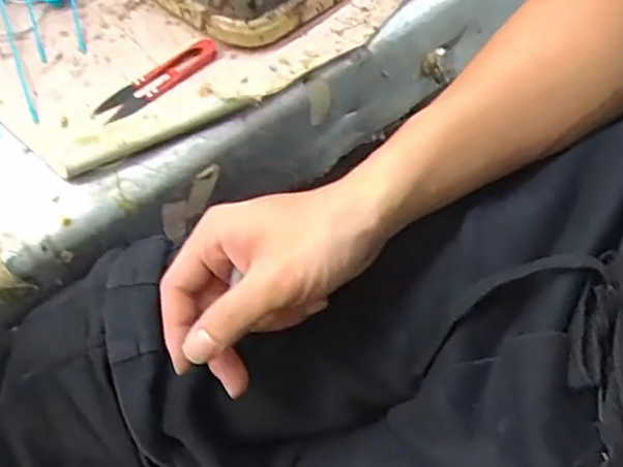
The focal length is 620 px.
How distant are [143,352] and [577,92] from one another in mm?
293

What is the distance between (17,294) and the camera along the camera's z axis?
396 mm

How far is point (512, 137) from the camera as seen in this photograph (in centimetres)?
35.8

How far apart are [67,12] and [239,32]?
0.154 m

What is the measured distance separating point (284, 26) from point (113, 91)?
0.137 m

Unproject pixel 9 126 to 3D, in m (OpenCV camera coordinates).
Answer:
(-0.214, -0.076, 0.437)

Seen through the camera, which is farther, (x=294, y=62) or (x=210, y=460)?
(x=294, y=62)

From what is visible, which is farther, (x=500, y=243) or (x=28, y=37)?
(x=28, y=37)

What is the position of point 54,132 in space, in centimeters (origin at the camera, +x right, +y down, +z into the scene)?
(-18.0, -7.1, 43.2)

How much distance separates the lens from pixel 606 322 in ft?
1.056

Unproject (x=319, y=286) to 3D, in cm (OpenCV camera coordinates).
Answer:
(0.4, 2.7, 31.4)

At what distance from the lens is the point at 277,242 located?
1.027 feet

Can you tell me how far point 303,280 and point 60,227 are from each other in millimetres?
185

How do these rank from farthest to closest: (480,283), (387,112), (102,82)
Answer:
(387,112), (102,82), (480,283)

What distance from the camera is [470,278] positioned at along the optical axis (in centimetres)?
35.7

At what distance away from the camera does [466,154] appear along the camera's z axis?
34.8cm

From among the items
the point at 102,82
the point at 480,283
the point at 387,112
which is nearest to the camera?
the point at 480,283

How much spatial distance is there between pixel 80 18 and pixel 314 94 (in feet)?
0.666

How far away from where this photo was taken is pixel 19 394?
1.274 feet

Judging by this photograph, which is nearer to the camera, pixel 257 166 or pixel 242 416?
pixel 242 416

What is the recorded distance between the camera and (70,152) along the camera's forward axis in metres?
0.405

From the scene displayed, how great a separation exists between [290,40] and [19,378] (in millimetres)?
307

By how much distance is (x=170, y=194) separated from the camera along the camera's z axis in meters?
0.435
